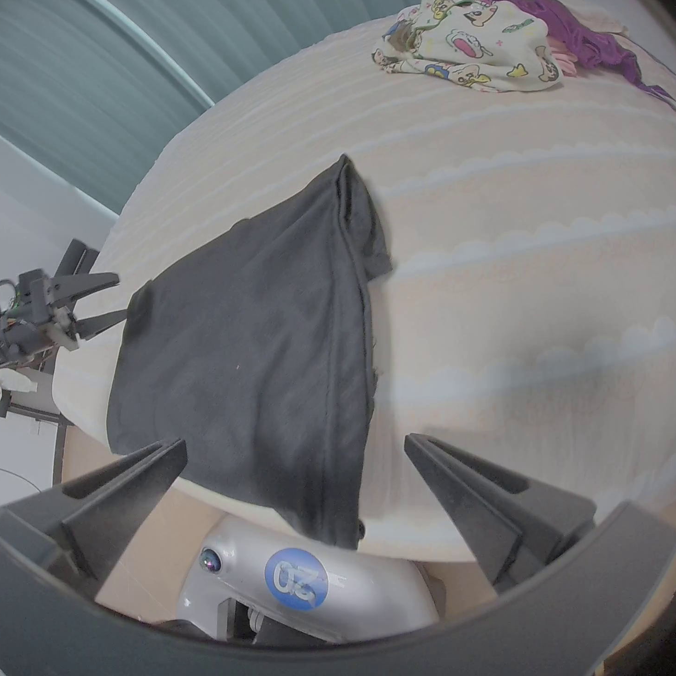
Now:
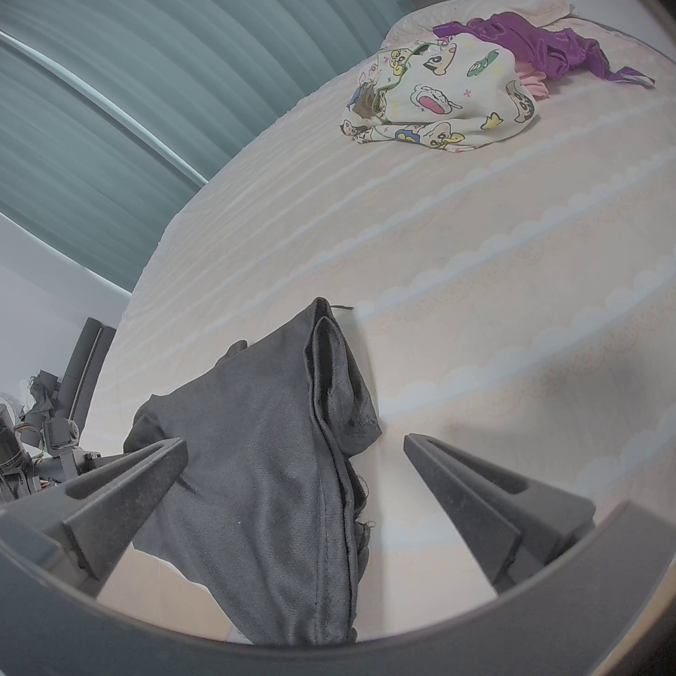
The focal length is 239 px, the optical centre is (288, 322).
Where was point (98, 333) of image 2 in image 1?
[82, 255]
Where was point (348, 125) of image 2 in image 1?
[379, 54]
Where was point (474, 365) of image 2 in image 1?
[482, 238]
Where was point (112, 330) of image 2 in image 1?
[96, 251]
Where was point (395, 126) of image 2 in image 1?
[426, 61]
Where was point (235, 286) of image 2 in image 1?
[242, 182]
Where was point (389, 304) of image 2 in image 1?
[403, 188]
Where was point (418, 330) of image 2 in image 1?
[431, 207]
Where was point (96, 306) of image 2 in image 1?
[81, 227]
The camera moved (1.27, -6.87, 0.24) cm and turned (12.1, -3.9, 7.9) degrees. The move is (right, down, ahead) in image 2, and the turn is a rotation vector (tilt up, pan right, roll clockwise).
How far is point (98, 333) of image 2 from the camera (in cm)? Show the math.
In image 1: (82, 255)
Lens distortion: too large to triangulate
Depth ~ 190.0 cm
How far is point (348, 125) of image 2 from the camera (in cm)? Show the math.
In image 1: (379, 54)
Lens distortion: too large to triangulate
Depth ~ 30.5 cm
